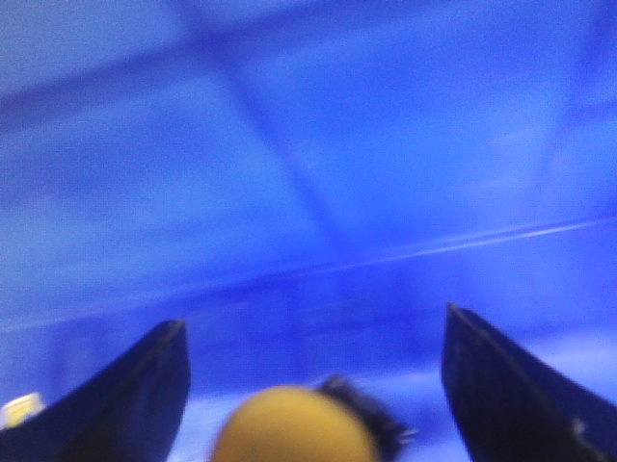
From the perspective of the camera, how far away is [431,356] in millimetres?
176

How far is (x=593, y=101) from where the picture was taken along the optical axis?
11.2cm

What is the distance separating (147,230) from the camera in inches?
5.82

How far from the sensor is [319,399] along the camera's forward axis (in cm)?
10.6

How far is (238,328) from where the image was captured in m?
0.198

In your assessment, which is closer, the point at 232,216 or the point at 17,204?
the point at 17,204

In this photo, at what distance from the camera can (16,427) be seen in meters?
0.072

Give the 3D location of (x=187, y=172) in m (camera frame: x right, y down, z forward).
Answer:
(-0.030, -0.012, 0.120)

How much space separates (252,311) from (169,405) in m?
0.096

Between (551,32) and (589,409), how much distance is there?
0.219ft

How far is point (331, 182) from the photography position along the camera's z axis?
13.3cm

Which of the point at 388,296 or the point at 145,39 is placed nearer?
the point at 145,39

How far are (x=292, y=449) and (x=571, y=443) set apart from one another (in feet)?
0.190

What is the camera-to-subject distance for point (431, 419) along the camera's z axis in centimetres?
16.9

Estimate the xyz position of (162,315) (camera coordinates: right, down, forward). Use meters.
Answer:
(-0.062, 0.041, 0.207)

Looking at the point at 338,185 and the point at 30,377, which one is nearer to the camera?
the point at 338,185

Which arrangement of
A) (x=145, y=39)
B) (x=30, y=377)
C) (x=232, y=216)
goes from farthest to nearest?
(x=30, y=377) > (x=232, y=216) > (x=145, y=39)

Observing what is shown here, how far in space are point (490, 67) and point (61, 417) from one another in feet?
0.329

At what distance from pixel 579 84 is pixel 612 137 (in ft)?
0.104

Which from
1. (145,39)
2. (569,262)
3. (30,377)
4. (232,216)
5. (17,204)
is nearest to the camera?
(145,39)

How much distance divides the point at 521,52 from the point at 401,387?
0.125m

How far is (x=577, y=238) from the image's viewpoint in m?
0.177

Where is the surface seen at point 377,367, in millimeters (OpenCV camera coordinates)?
(27, 56, 179)
